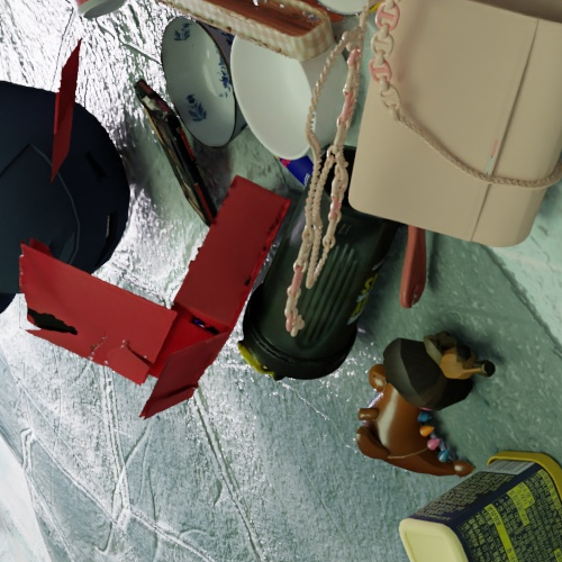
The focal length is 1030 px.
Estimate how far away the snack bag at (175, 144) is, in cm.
96.0
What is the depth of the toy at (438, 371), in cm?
74.9
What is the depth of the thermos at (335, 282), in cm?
80.6
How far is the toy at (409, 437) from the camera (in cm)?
82.1
